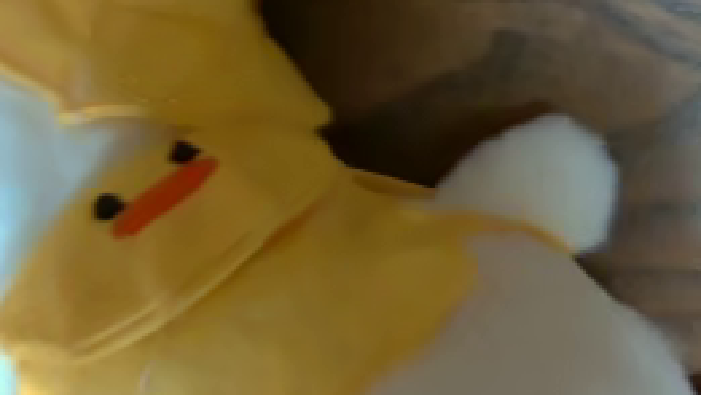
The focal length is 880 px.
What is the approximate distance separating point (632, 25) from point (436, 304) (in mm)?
57

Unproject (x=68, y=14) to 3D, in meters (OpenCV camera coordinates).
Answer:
(-0.035, -0.023, 0.113)

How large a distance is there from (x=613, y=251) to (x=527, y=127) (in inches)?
1.02

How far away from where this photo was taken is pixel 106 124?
0.108 meters

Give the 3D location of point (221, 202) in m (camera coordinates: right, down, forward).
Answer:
(-0.014, 0.001, 0.099)

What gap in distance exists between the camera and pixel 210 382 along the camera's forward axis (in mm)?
89

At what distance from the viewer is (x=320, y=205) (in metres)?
0.101

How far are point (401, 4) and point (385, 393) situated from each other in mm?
65

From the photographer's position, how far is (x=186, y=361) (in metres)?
0.091

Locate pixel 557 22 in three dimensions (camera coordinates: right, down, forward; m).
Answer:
(0.030, -0.025, 0.124)

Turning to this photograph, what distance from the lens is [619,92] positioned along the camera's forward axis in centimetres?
12.6

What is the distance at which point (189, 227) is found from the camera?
0.321ft

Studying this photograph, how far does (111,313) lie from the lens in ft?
0.311

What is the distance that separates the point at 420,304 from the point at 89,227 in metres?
0.039

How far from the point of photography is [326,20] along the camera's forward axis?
132mm

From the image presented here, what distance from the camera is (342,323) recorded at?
0.090m

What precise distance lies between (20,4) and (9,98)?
0.040 feet
